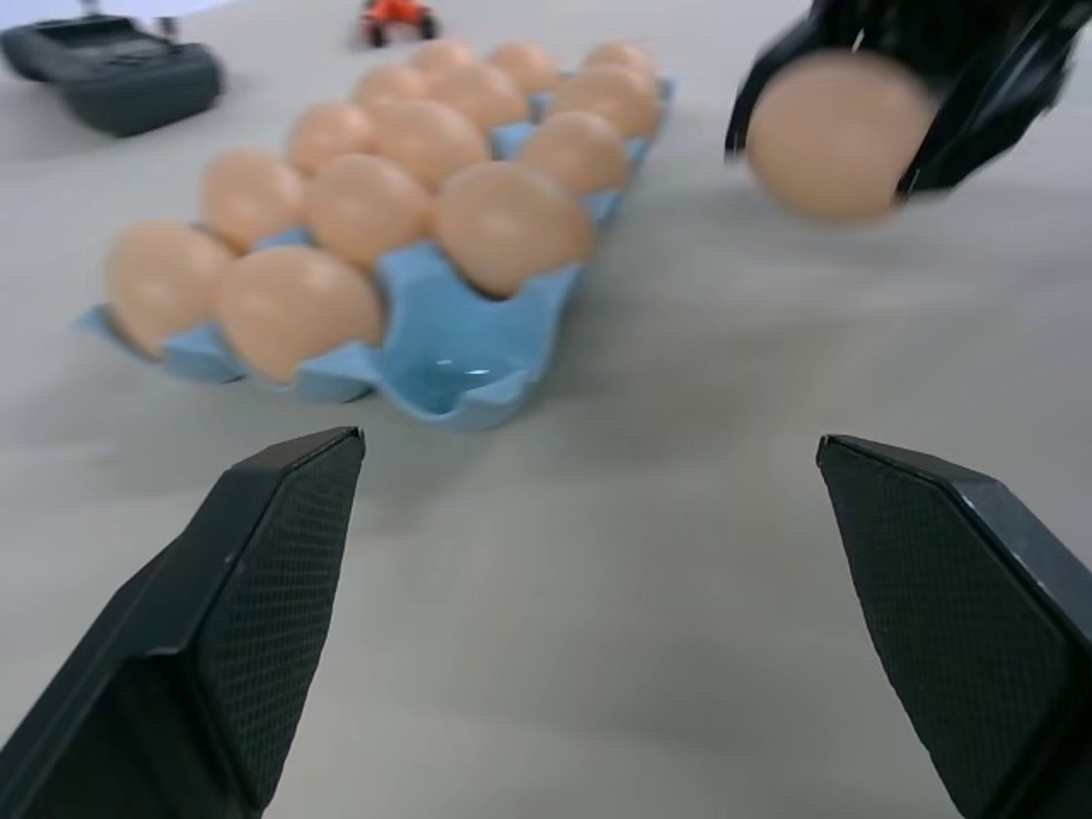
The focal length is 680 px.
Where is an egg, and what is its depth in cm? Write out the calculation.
Location: (509, 222)
Opposite edges: (446, 252), (573, 193)
Size in the image = √((573 − 446)² + (252 − 193)²) = 140 px
Physical size ≈ 3.7 cm
Distance from the camera = focal length × physical size ÷ size in the image = 680 × 3.7 ÷ 140 = 18.0 cm
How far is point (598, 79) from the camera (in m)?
0.233
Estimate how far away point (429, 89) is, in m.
0.256
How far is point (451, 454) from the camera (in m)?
0.167
